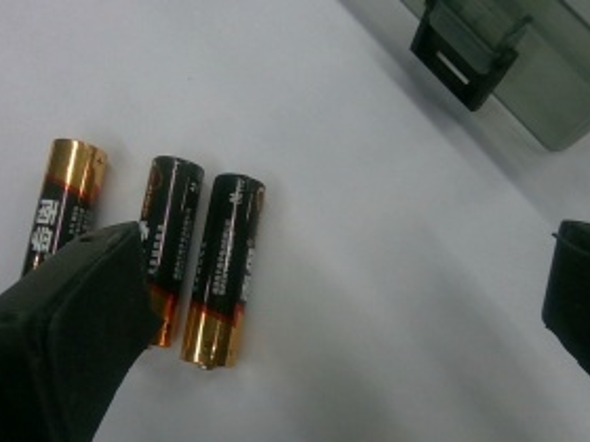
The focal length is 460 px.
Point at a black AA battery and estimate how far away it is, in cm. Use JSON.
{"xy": [175, 173], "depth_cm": 12.0}
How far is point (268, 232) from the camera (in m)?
0.129
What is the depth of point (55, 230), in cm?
11.7
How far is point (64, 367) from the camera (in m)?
0.063
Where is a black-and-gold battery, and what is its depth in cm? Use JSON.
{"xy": [213, 333], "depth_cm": 11.3}
